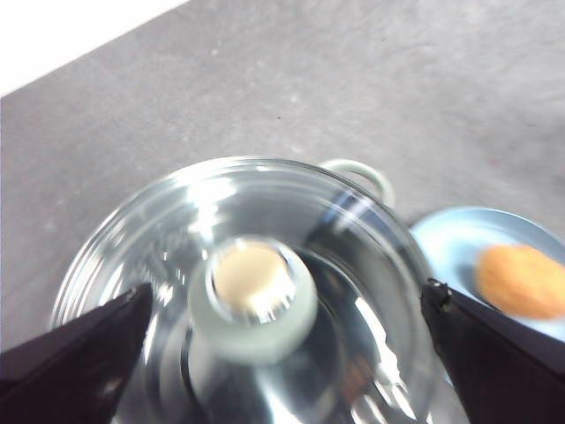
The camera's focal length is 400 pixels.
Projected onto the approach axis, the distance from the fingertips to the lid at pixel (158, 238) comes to 142 mm.
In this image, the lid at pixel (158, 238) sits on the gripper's left.
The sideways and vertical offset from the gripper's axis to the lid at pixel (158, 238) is 91 mm to the left and 44 mm down.
